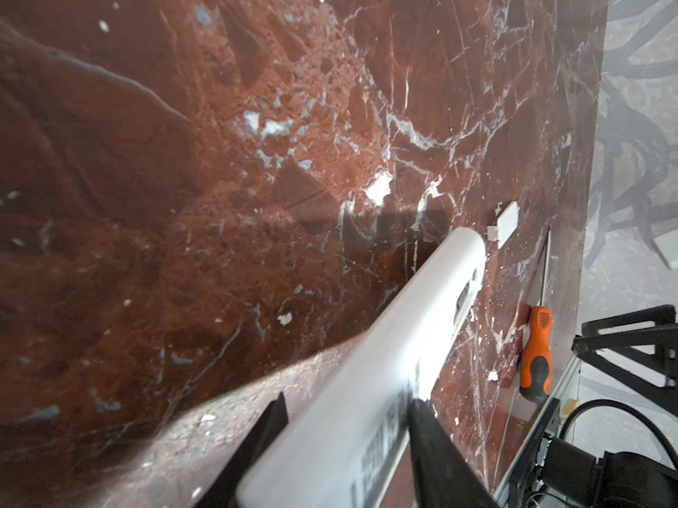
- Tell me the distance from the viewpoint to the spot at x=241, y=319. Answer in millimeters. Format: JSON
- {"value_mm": 109}
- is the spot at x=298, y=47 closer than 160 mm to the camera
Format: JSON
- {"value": true}
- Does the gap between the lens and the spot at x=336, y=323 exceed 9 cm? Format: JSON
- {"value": true}
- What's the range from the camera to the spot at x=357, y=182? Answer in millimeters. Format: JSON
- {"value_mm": 139}
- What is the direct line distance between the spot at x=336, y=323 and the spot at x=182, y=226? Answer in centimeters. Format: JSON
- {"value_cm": 7.9}
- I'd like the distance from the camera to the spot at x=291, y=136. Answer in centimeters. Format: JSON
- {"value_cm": 11.4}
